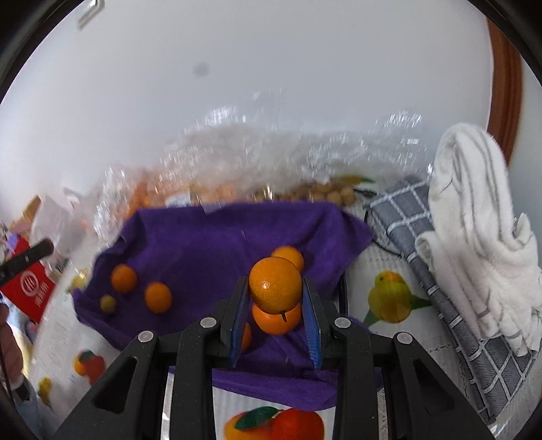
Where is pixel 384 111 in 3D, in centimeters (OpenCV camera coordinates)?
(17.8, -19.1, 26.6)

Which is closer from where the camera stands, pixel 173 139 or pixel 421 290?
pixel 421 290

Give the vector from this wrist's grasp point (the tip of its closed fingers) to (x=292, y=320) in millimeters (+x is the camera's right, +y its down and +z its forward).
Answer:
(14, 36, 30)

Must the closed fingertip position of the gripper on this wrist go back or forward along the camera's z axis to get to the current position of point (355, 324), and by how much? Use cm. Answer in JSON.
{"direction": "back", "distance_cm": 5.4}

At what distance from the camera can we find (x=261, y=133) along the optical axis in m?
0.274

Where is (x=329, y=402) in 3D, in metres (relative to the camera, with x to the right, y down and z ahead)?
(0.042, 0.134, 0.118)

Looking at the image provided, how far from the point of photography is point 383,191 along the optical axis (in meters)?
0.252

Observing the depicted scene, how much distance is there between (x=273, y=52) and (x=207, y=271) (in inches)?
12.60

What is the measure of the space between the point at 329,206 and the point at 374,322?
14.1 centimetres

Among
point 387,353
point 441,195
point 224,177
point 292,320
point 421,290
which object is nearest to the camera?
point 387,353

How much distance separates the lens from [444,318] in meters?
0.139

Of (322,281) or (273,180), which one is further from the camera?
(273,180)

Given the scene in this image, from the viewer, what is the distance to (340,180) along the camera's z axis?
11.80 inches

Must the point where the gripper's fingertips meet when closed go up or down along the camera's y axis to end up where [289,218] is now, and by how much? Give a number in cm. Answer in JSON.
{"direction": "up", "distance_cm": 5.0}

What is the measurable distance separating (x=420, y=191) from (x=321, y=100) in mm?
196

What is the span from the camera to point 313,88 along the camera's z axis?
26.0cm

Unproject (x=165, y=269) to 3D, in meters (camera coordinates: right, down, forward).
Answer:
(-0.144, 0.052, 0.248)

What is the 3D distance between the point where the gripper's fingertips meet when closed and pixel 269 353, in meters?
0.079

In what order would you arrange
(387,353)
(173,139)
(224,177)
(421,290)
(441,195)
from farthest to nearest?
(173,139) → (224,177) → (441,195) → (421,290) → (387,353)

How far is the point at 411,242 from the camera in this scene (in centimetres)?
19.2

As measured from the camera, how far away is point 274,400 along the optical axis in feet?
0.425

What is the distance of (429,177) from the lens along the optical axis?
23.0 centimetres

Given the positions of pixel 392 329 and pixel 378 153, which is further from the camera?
pixel 378 153

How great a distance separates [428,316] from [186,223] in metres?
0.334

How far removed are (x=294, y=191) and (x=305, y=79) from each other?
0.177m

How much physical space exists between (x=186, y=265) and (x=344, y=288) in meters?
0.190

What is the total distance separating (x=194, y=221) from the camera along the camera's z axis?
291 millimetres
